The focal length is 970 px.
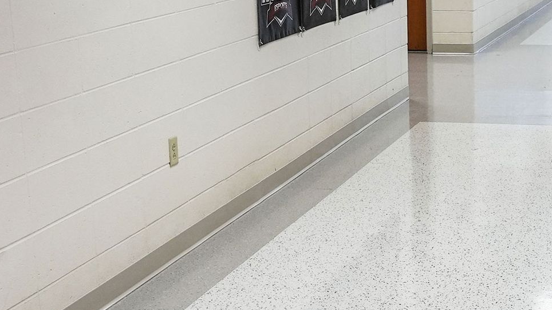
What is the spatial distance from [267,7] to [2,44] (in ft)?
6.88

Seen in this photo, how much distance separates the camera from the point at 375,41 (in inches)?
268

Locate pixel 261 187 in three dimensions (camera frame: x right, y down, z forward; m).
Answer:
(-0.08, 0.17, 5.24)

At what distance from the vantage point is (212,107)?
15.3 ft

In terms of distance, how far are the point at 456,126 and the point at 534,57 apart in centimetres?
295

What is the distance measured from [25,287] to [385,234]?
181 centimetres

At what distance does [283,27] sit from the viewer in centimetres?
531

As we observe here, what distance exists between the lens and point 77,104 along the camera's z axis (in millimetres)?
3647

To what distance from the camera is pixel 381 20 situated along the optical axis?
6.88m

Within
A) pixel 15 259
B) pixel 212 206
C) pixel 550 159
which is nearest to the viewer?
pixel 15 259

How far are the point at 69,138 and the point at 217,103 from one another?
3.94ft

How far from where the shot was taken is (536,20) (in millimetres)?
12001

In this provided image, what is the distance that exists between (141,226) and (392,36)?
3559 mm

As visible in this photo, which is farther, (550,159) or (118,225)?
(550,159)

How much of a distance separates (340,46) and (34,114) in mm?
3079

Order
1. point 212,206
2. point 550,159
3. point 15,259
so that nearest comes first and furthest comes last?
1. point 15,259
2. point 212,206
3. point 550,159

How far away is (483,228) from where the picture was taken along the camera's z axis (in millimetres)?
4573

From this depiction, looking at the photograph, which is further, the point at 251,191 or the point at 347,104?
the point at 347,104

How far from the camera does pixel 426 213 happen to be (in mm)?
4830

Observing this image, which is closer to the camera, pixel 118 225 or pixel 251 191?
pixel 118 225

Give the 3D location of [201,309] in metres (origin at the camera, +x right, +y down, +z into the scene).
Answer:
(-0.29, 0.60, 3.82)

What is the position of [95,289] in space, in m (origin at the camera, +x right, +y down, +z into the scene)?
(-0.71, 0.53, 3.83)

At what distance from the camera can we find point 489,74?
844cm
